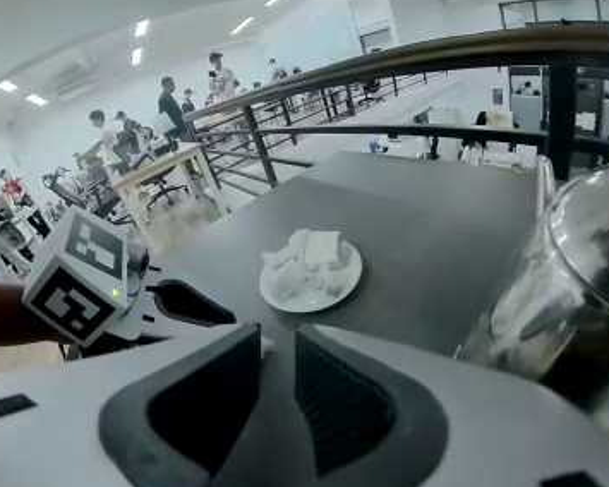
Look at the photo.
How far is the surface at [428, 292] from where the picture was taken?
Maybe 0.313 meters.
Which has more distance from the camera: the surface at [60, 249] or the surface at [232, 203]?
I think the surface at [232, 203].
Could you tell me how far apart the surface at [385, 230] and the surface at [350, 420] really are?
Approximately 0.377 meters.
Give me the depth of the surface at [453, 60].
0.466 meters or so.
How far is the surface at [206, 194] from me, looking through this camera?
Estimated at 3.010 meters.
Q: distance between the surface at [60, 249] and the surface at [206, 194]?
My estimate is 3.113 meters.
